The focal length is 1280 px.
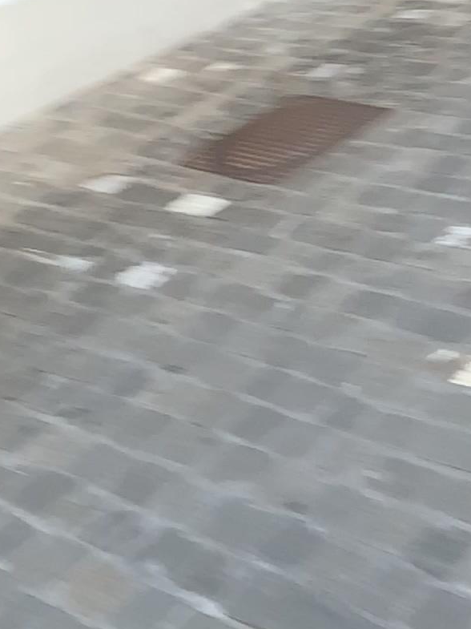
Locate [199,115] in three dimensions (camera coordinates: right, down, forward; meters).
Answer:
(-0.10, -0.56, 3.62)

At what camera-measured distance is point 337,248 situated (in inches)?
111

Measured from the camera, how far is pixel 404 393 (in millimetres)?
2306

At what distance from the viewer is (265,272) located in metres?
2.78

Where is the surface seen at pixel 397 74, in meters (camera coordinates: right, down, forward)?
(0.47, -0.70, 3.68)

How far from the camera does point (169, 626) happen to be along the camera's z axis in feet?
6.21

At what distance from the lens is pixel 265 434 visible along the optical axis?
7.41 feet

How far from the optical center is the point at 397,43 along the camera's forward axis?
12.8ft

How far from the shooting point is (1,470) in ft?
7.49

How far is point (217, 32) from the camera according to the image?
4270 mm

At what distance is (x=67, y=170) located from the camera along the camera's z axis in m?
3.41
